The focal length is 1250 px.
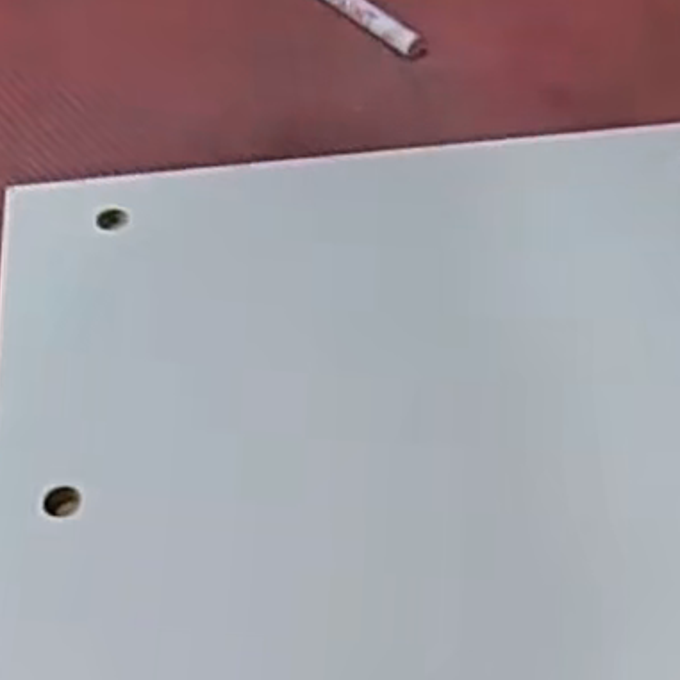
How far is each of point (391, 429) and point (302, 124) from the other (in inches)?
9.48

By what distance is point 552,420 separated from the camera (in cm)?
54.3

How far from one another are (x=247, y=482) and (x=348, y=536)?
48mm

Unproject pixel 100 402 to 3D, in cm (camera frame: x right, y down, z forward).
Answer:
(-9.9, 2.6, 52.7)

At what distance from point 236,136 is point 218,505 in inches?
10.44

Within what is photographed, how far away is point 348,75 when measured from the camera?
74.5cm

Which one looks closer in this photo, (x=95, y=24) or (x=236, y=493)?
(x=236, y=493)

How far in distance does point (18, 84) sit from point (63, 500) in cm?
34.7

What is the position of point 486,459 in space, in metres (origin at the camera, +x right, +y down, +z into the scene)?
(0.064, 0.052, 0.538)

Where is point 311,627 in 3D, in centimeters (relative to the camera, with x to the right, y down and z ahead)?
(-1.1, 11.5, 50.1)

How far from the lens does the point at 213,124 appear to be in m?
0.718

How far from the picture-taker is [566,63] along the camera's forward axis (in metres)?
0.740

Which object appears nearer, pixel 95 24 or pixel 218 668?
pixel 218 668

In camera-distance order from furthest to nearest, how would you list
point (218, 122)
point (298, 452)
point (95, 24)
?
point (95, 24) → point (218, 122) → point (298, 452)

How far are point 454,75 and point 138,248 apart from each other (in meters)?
0.253

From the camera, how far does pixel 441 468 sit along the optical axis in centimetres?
53.6

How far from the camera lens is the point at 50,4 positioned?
82.2 cm

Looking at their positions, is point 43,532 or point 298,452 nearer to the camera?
point 43,532

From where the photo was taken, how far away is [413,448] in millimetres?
539

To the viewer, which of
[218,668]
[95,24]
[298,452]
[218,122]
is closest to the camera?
[218,668]

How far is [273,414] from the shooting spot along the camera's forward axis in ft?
1.766

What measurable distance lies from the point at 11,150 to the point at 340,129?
0.183 meters

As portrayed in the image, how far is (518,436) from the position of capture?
0.541m
